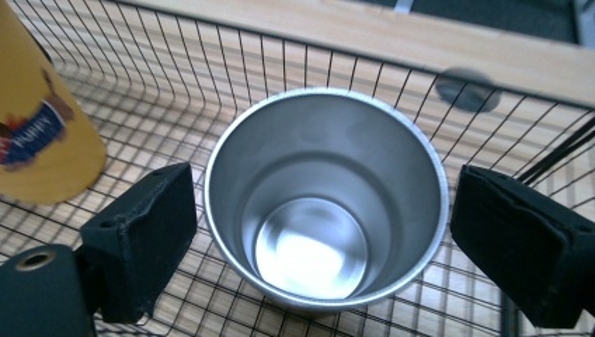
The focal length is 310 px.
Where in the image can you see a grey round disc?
[468, 89]

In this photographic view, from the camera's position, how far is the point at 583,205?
185 mm

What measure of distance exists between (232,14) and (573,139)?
0.905ft

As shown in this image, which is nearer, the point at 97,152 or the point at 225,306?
the point at 225,306

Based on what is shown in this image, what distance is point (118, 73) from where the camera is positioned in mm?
250

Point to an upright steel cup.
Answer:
[326, 195]

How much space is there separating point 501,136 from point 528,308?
18.4 centimetres

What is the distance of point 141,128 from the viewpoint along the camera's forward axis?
0.219 m

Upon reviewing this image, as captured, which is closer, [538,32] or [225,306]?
[225,306]

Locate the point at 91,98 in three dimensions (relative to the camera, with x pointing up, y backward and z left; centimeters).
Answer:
(5.4, -23.6, 15.9)

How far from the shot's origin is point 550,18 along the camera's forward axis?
1.275 m

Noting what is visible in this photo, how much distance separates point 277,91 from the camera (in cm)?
23.7

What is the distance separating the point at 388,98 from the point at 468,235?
0.167 meters

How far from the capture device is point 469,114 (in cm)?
22.3

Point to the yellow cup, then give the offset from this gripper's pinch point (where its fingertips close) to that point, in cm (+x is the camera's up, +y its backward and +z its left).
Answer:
(38, 120), offset (3.0, -3.2, 13.2)

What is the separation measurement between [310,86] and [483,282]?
17.3 cm

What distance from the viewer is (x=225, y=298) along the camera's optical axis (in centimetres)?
16.0

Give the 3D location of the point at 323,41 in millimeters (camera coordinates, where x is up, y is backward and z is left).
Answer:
(112, -268, -23)

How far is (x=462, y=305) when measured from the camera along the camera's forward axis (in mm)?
157

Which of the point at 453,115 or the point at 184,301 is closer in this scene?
the point at 184,301
